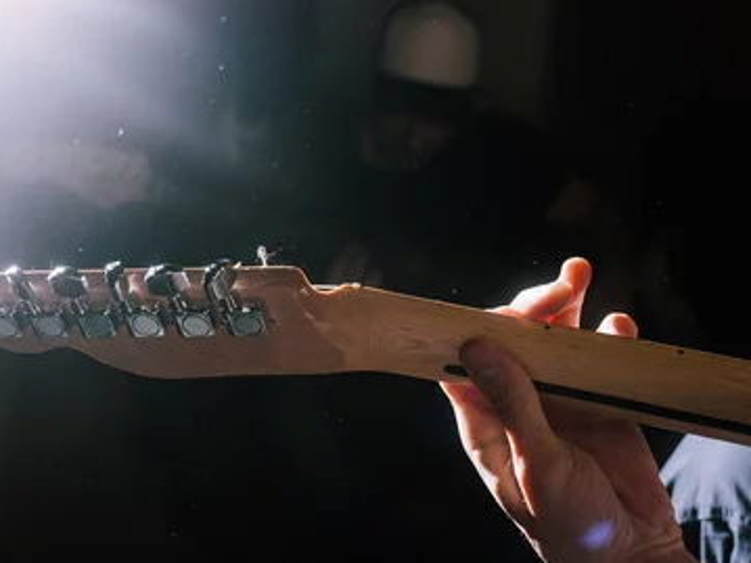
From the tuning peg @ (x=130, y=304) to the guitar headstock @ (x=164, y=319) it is 2 centimetres.
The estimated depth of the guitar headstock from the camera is 82 centimetres.
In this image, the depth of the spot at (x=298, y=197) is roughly 115 centimetres.
